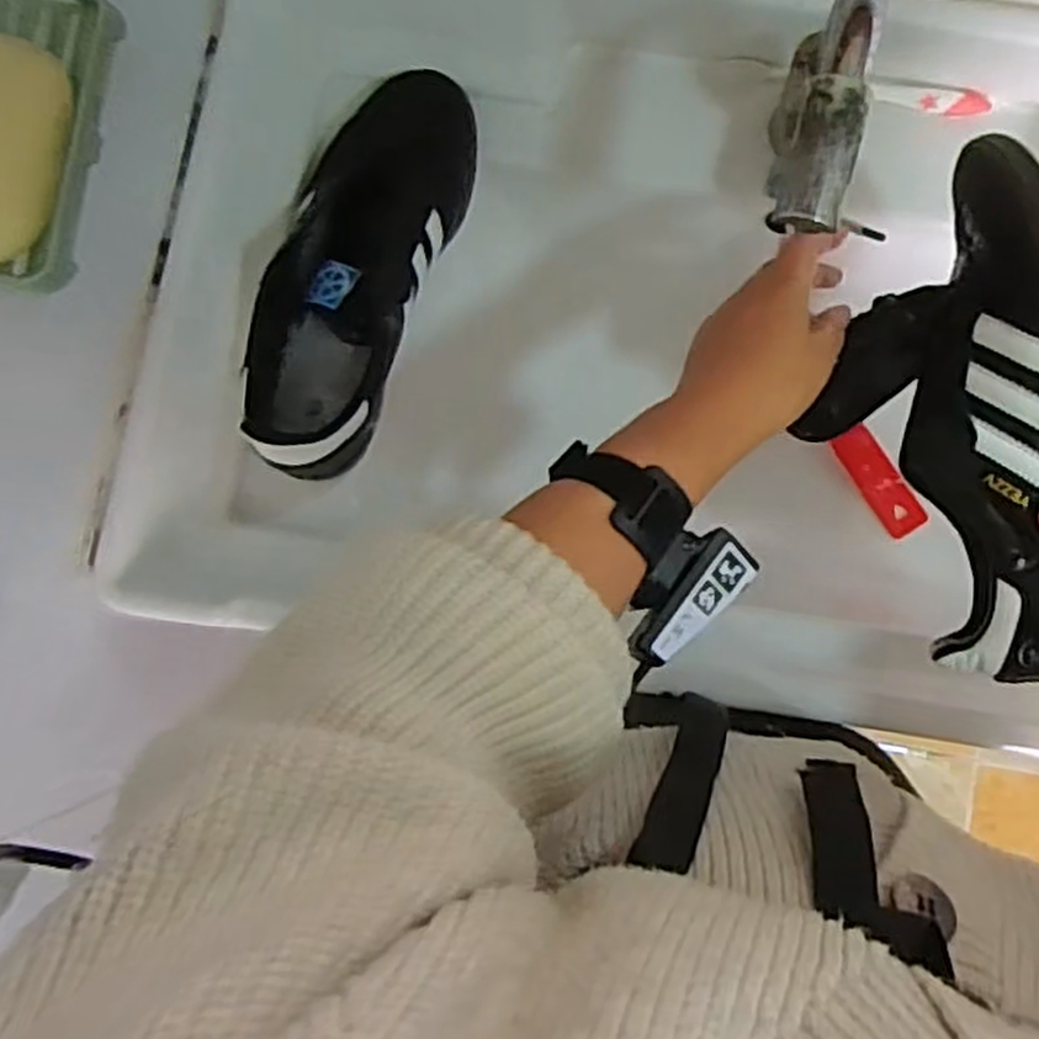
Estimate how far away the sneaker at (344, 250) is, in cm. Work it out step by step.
Opposite edges: (437, 71), (269, 467)
True size across the view ~ 29.2 cm
Apparent size = sqrt((437 - 269)**2 + (467 - 71)**2) = 430 px
Focal length ~ 910 px
Depth = focal length * true size / apparent size = 910 * 29.2 / 430 = 61.8 cm
